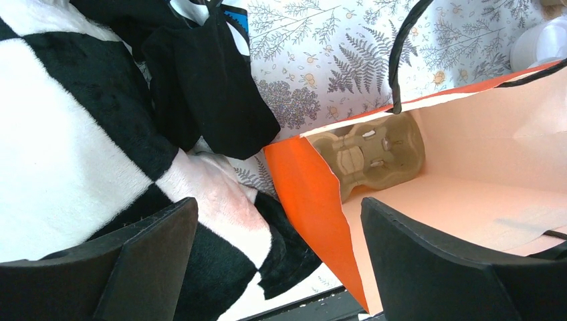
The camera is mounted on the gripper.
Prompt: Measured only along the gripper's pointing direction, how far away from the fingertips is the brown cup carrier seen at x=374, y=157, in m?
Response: about 0.185 metres

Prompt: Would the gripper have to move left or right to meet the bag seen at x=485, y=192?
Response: right

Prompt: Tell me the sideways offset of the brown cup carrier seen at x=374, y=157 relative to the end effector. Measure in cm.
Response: right: 12.8 centimetres

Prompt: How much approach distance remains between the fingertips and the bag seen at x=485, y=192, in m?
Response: about 0.088 metres

